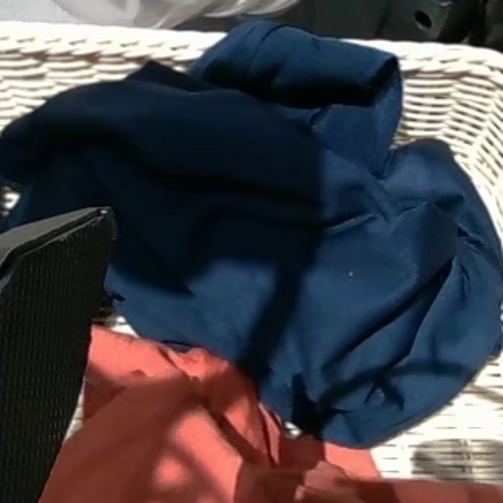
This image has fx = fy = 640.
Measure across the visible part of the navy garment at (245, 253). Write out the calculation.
Physical size ≈ 15.8 cm
Edges: (132, 323), (431, 140)
Apparent size = sqrt((431 - 132)^2 + (323 - 140)^2) = 351 px
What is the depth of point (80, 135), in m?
0.25
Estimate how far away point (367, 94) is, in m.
0.29
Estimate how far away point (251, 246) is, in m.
0.25
